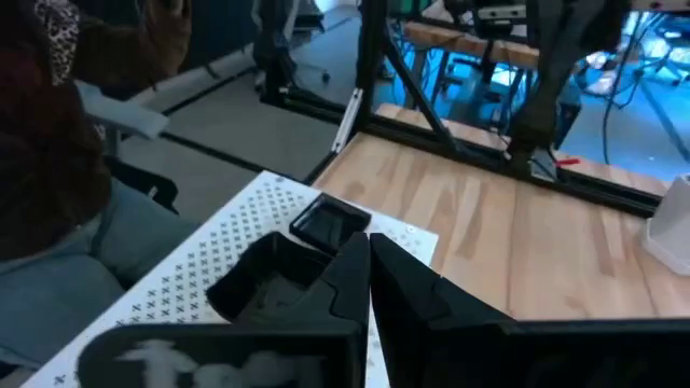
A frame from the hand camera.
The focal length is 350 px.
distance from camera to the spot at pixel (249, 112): 2700 mm.
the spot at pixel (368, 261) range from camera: 84 mm.
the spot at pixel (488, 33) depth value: 349 mm.
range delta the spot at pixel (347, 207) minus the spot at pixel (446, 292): 309 mm.
